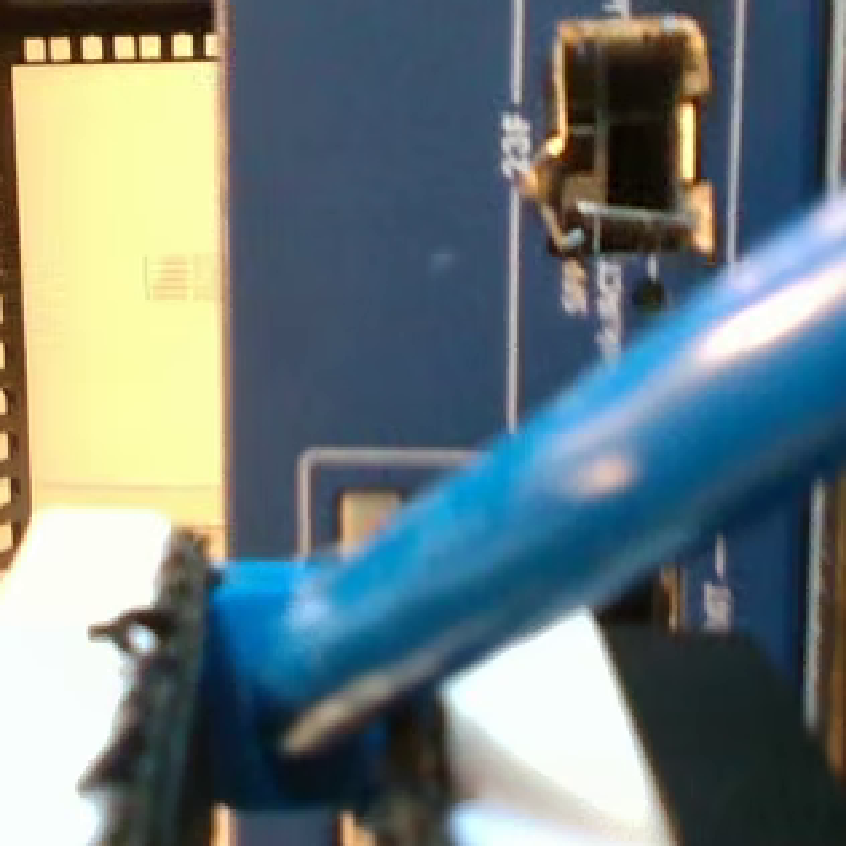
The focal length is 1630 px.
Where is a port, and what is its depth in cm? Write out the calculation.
Location: (635, 113)
Endpoints: (619, 20), (619, 252)
Apparent size = 252 - 20 = 232 px
Real size: about 1.6 cm
Distance from the camera = focal length * real size / apparent size = 1630 * 1.6 / 232 = 11.2 cm
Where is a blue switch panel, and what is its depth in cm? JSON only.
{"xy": [402, 269], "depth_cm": 12.0}
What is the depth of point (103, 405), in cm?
233.0
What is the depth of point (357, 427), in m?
0.123
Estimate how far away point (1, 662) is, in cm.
9.0
